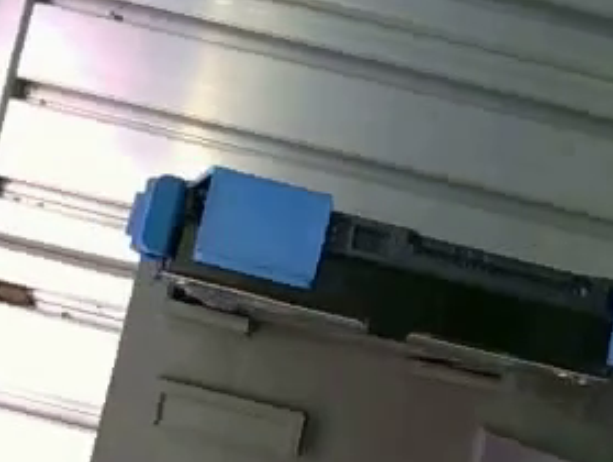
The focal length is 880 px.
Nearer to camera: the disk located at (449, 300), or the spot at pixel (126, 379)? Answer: The disk located at (449, 300) is nearer.
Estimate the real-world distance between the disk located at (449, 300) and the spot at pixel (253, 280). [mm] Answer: I'd say 43 millimeters.
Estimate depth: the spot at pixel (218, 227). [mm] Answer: Its depth is about 185 millimeters.
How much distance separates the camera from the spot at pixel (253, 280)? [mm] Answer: The spot at pixel (253, 280) sits about 185 millimeters away.
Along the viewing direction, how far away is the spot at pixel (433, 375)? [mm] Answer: It's 331 millimeters away.
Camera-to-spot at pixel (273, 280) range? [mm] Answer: The spot at pixel (273, 280) sits about 184 millimeters away.
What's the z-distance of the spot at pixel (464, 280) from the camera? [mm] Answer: It's 191 millimeters away.
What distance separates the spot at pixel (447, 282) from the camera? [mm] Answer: The spot at pixel (447, 282) sits about 191 millimeters away.
